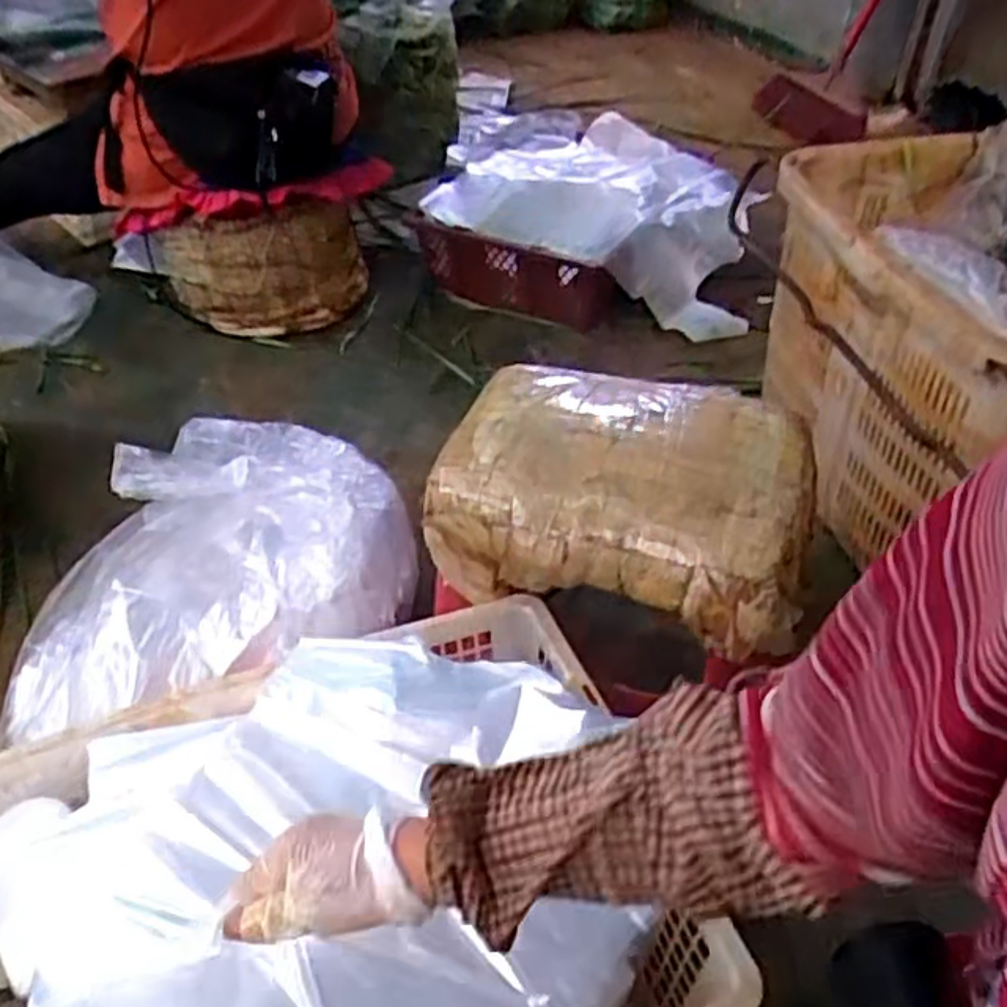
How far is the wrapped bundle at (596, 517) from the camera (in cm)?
77.2
